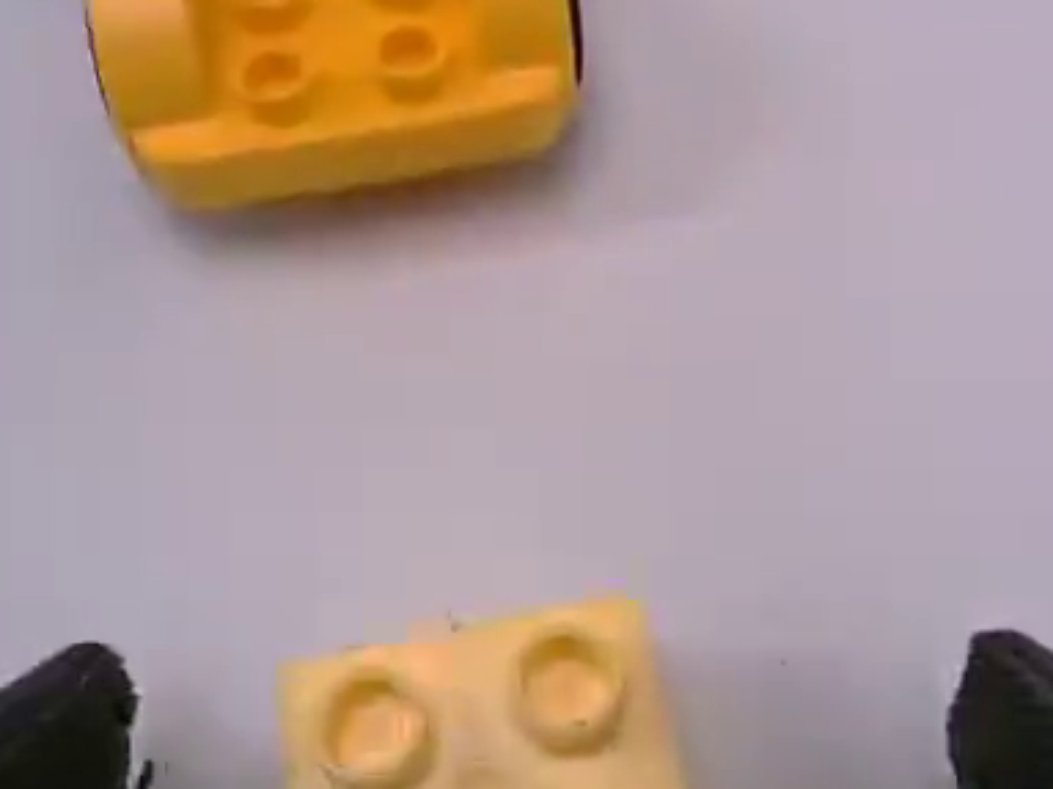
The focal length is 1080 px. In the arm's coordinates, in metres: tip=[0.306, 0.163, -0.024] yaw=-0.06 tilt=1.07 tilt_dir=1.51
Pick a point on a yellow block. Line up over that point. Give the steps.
Yellow block: at (488, 784)
Where the gripper would land: (550, 699)
Gap right in the picture ~ -0.005 m
Gap up in the picture ~ -0.007 m
Picture right, in the arm's axes = (cos(yaw), sin(yaw)) = (cos(-0.06), sin(-0.06)) = (0.998, -0.060)
Picture up, in the arm's axes = (-sin(yaw), cos(yaw)) = (0.060, 0.998)
Move = gap right * picture right + gap up * picture up = -0.005 * (0.998, -0.060) + (-0.007) * (0.060, 0.998) = (-0.005, -0.007) m
Goal = tip + move = (0.306, 0.163) + (-0.005, -0.007) = (0.301, 0.156) m
Length of the move = sqrt((-0.005)**2 + (-0.007)**2) = 0.009 m
Lined up before moving (within 0.02 m)? 0.009 < 0.02, so yes
